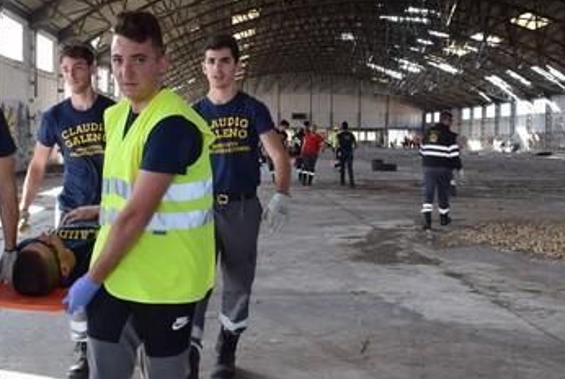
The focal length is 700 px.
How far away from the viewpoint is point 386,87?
72648 millimetres

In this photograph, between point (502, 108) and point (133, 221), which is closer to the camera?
point (133, 221)

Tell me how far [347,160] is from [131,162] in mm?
18326

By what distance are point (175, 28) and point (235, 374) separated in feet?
103

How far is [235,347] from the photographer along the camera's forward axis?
4.27 meters

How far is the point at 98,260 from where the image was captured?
91.0 inches

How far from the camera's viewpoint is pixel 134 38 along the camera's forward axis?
8.14 feet

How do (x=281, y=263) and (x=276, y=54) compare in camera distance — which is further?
(x=276, y=54)

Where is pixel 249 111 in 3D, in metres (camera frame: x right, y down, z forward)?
(-0.20, -0.46, 4.15)

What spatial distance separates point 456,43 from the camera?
147ft

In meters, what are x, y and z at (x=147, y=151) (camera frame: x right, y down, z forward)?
(-0.45, -0.13, 2.30)

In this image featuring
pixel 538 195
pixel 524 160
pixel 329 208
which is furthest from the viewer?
pixel 524 160

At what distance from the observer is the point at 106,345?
242 centimetres

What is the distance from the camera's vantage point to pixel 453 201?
624 inches

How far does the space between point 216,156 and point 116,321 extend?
177 centimetres

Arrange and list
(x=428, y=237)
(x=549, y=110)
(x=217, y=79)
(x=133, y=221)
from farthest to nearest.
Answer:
(x=549, y=110) → (x=428, y=237) → (x=217, y=79) → (x=133, y=221)

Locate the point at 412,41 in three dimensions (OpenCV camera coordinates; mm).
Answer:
(8815, -10078, 47657)

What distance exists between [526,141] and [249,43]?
25913 mm

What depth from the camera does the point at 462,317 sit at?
556 centimetres

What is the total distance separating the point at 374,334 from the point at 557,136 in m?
52.1

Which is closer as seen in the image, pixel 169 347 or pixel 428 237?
pixel 169 347

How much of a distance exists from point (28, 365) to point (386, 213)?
990 cm

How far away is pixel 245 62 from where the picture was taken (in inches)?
2255
